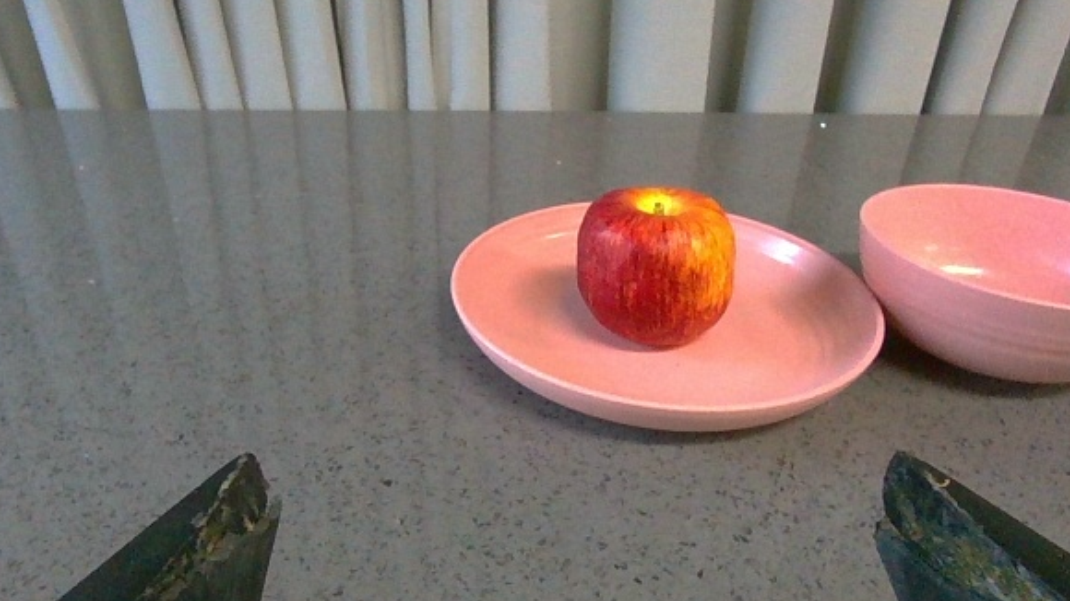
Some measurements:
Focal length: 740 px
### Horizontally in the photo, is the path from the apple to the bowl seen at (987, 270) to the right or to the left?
right

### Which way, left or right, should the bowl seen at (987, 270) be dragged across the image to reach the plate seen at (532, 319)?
left

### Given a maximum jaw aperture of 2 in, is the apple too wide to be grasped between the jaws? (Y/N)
Y

